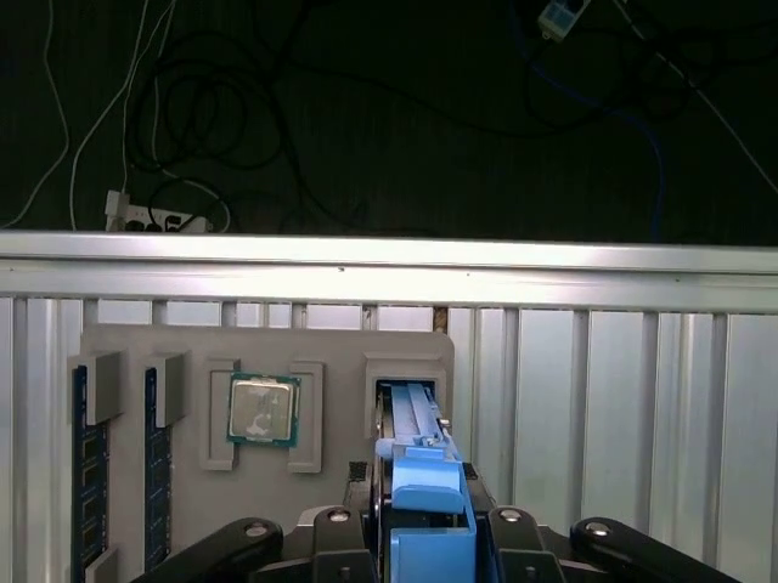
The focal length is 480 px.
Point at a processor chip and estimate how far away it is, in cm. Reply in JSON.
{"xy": [261, 411], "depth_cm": 25.2}
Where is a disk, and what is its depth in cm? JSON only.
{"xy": [413, 425], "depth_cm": 16.8}
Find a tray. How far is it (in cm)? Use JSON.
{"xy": [327, 352], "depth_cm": 26.3}
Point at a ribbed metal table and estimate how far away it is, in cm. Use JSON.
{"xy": [608, 401], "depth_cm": 27.2}
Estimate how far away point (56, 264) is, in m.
0.271
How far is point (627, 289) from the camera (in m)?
0.270
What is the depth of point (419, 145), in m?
1.082
